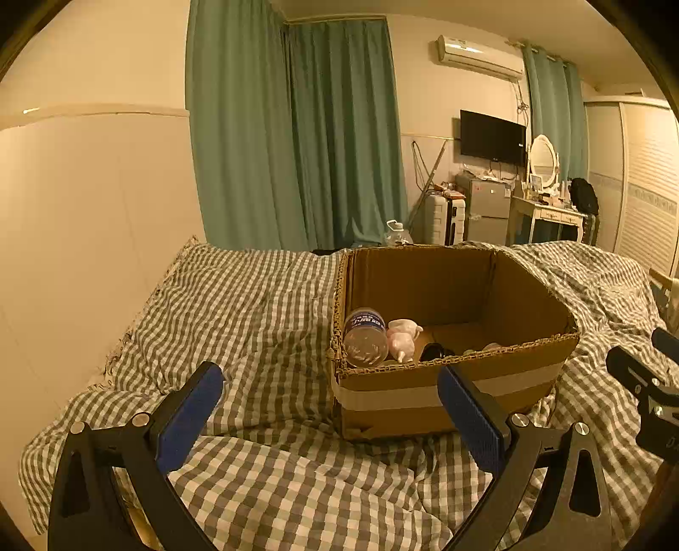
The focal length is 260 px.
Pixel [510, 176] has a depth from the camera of 188.8 centimetres.
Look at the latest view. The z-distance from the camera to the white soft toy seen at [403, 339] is 35.3 centimetres.
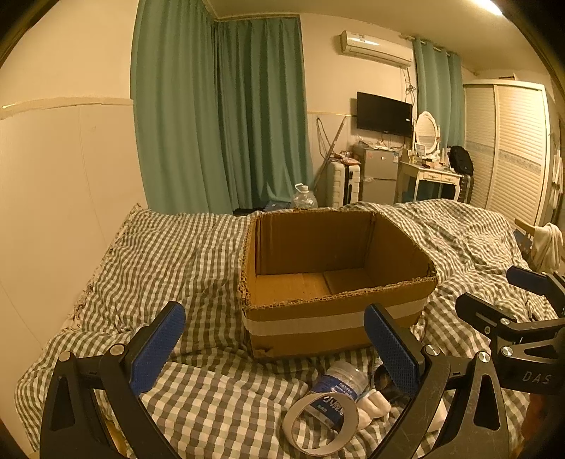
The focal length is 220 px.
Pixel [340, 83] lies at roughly 183.9 centimetres from the camera.
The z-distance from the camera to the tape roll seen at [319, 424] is 20.1 centimetres.
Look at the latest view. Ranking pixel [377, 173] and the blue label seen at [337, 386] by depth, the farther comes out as pixel [377, 173].
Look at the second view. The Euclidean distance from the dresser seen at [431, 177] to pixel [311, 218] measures 223.5 centimetres.
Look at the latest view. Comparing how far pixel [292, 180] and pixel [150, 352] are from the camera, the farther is pixel [292, 180].
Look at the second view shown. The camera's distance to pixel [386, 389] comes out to 22.7 centimetres.
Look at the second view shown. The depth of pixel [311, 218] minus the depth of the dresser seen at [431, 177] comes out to -139.5 centimetres.
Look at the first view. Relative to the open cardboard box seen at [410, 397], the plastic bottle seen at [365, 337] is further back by 13.2 centimetres.
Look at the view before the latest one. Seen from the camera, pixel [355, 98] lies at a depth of 182.5 centimetres.
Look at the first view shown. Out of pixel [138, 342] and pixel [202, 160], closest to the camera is pixel [138, 342].
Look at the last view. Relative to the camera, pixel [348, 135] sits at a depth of 211.0 centimetres.
